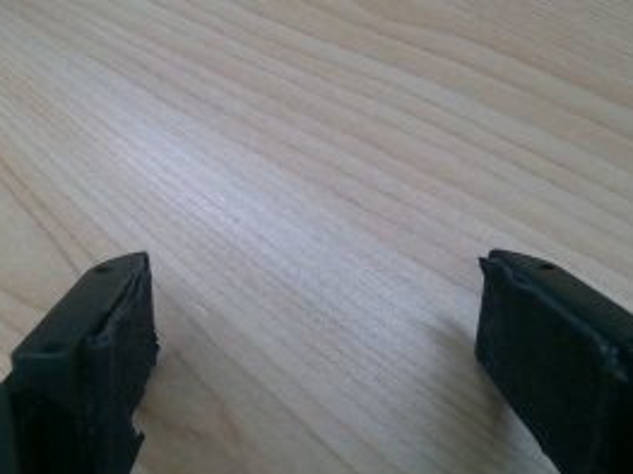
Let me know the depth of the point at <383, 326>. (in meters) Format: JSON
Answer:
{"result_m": 0.112}
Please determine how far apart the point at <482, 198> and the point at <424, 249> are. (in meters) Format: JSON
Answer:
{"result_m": 0.021}
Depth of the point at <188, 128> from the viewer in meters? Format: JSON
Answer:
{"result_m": 0.137}
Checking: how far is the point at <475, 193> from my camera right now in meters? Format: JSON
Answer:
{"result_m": 0.131}
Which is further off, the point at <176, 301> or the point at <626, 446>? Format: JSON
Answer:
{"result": "point at <176, 301>"}
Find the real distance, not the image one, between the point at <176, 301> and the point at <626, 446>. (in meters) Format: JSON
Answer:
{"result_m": 0.083}
